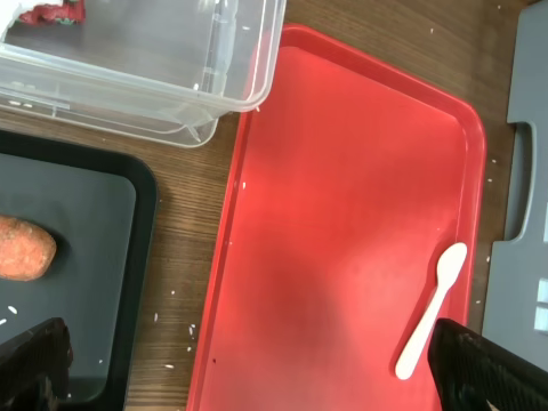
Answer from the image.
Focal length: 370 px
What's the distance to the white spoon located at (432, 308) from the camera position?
It's about 0.402 meters away.
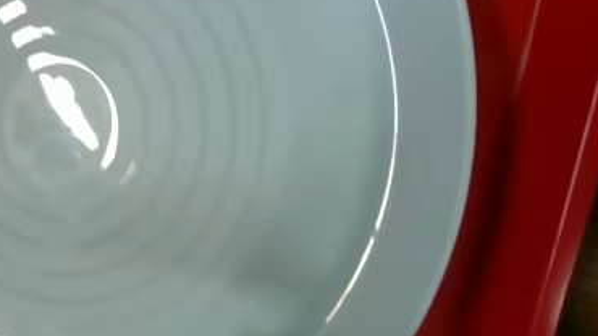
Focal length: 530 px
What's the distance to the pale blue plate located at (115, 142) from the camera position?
It's about 0.132 meters away.
